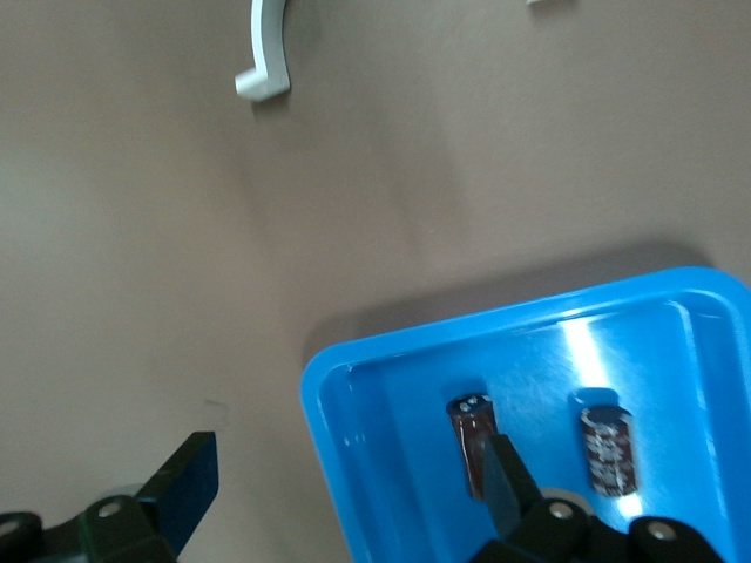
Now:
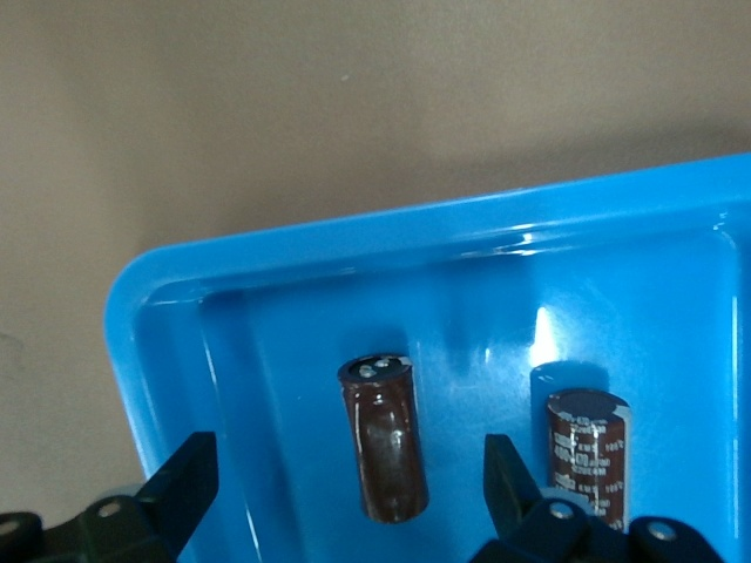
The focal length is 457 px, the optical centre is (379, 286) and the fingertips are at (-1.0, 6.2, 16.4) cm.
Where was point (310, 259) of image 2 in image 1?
[425, 347]
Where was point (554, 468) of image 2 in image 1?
[589, 457]
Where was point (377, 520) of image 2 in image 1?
[479, 500]
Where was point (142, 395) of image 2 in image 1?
[325, 433]
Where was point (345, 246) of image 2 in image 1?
[442, 337]
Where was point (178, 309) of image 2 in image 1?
[340, 378]
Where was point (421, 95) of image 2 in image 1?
[479, 236]
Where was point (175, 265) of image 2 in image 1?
[342, 355]
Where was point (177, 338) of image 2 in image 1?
[339, 396]
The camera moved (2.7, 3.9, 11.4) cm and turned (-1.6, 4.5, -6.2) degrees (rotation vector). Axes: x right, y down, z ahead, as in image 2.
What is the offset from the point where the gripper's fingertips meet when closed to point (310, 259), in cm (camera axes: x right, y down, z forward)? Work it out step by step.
Match in image 1: (425, 347)
Lens distortion: small
With the camera's turn undone = (425, 347) rotated by (1.6, -4.5, 6.2) degrees = (383, 336)
Shift in y = 336 - 259 = 77 px
Pixels from centre = 336 - 286 = 50 px
Depth = (focal length * move down - pixels from centre * move ahead) / shift = (457 * 3.9 - 50 * 11.4) / 77 = (1782.3 - 570) / 77 = 1212.3 / 77 = 15.7 cm
Right of the camera = (x - centre x) * depth / focal length = (310 - 379) * 15.7 / 457 = -2.4 cm
Down from the camera = (y - centre y) * depth / focal length = (259 - 286) * 15.7 / 457 = -0.9 cm
Offset = (right, down, depth) - fingertips = (-2.4, -0.9, 15.7) - (-1.0, 6.2, 16.4) = (-1.4, -7.1, -0.7) cm
Between the fingers? no
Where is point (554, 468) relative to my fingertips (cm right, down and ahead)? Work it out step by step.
Match in image 1: (589, 457)
Lens distortion: small
With the camera's turn undone = (589, 457) rotated by (1.6, -4.5, 6.2) degrees = (527, 457)
Shift in x = 527 - 554 = -27 px
Pixels from centre = 527 - 379 = 148 px
Depth = (focal length * move right - pixels from centre * move ahead) / shift = (457 * 2.7 - 148 * 11.4) / (-27) = (1233.9 - 1687.2) / (-27) = -453.3 / (-27) = 16.8 cm
Right of the camera = (x - centre x) * depth / focal length = (554 - 379) * 16.8 / 457 = 6.4 cm
Down from the camera = (y - centre y) * depth / focal length = (468 - 286) * 16.8 / 457 = 6.7 cm
Offset = (right, down, depth) - fingertips = (6.4, 6.7, 16.8) - (-1.0, 6.2, 16.4) = (7.4, 0.5, 0.4) cm
Between the fingers? no
